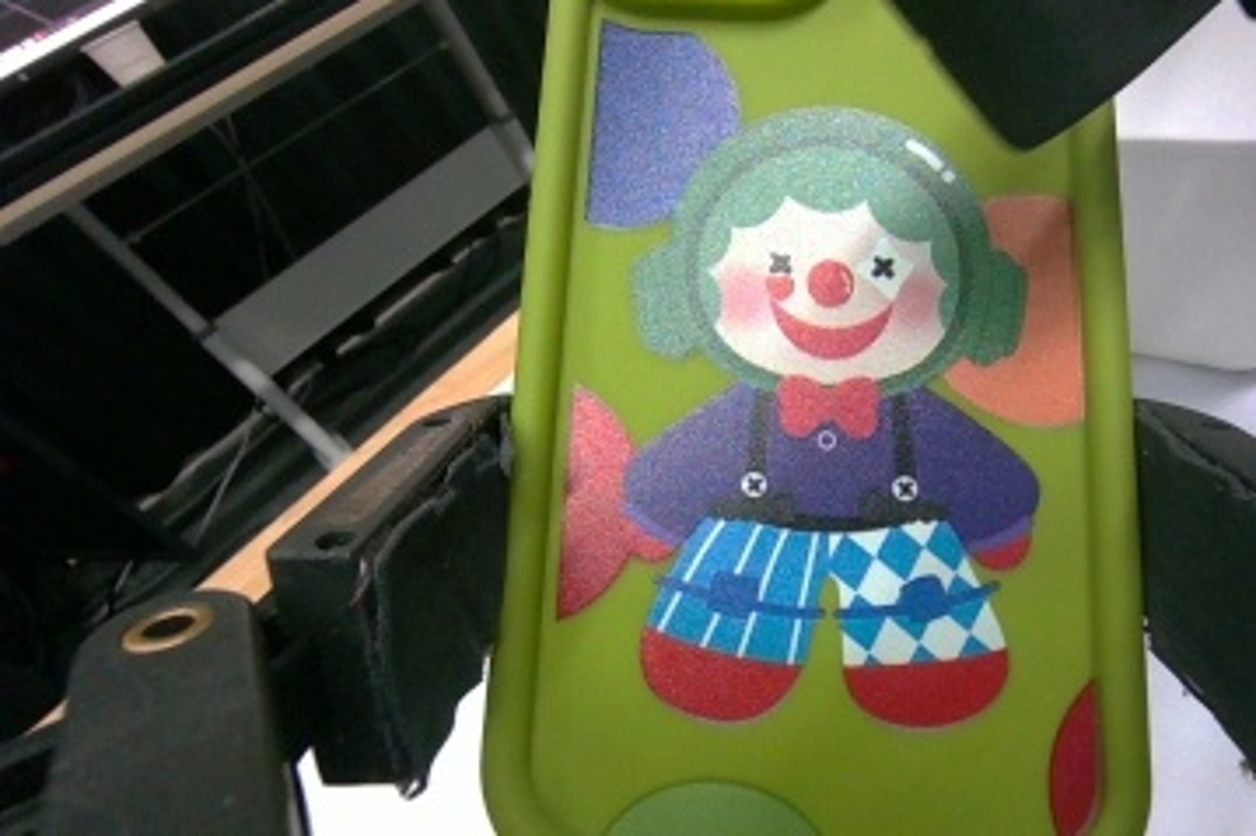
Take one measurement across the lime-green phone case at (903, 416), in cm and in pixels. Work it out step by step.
Real size ≈ 6.7 cm
Edges: (516, 416), (1128, 416)
Size in pixels = 1128 - 516 = 612 px
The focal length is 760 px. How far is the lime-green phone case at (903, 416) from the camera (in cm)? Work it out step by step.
Distance = focal length · real size / size in pixels = 760 · 6.7 / 612 = 8.3 cm
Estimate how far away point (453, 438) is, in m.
0.077
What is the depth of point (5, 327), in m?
1.567
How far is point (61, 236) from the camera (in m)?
1.562
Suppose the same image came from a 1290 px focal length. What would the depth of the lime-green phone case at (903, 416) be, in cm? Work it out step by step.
Distance = focal length · real size / size in pixels = 1290 · 6.7 / 612 = 14.1 cm
